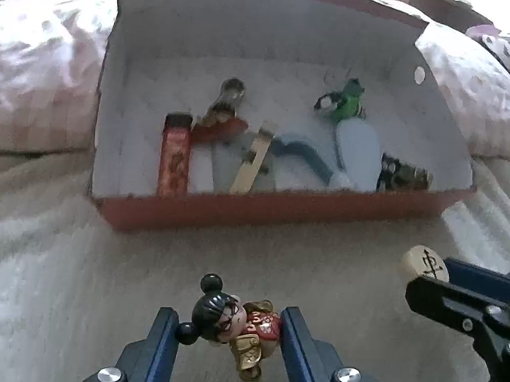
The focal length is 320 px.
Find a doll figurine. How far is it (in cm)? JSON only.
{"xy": [250, 326], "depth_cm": 11.5}
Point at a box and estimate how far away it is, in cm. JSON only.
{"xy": [185, 32], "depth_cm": 22.6}
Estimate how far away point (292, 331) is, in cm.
10.3
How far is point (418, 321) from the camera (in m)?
0.170
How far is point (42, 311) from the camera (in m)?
0.156
